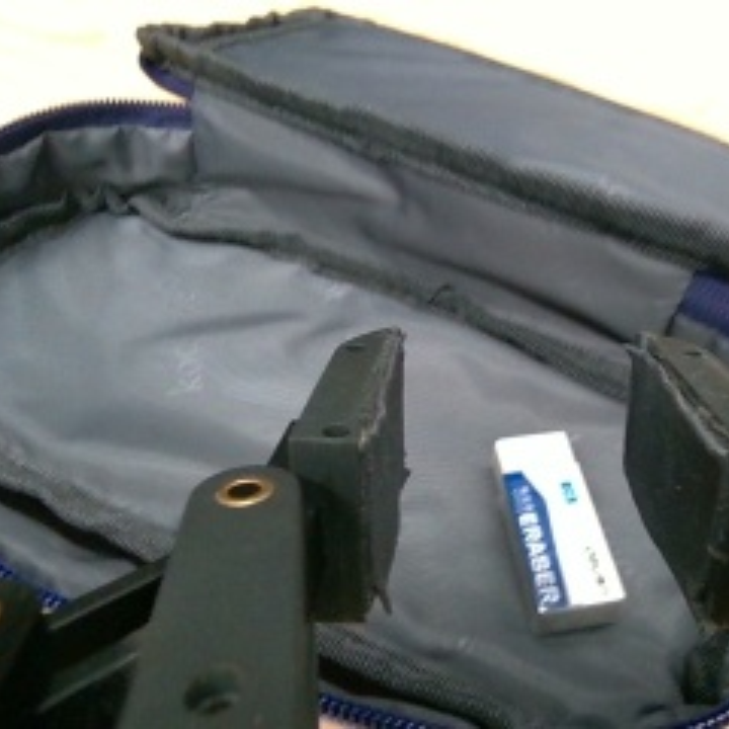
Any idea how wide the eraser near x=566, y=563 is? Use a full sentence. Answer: Side to side, the width of the eraser near x=566, y=563 is about 0.019m.
